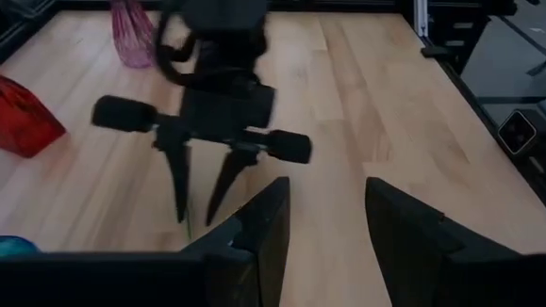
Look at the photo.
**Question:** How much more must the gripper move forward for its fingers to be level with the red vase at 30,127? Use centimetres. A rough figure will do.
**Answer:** 24 centimetres

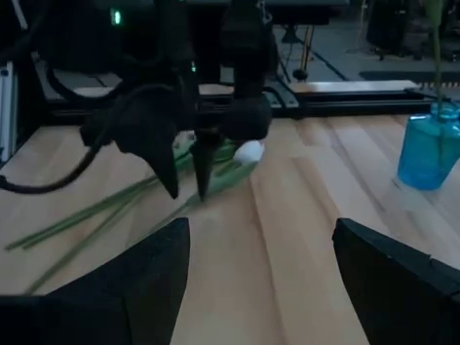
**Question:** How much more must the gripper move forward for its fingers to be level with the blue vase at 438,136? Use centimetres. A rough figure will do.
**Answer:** 26 centimetres

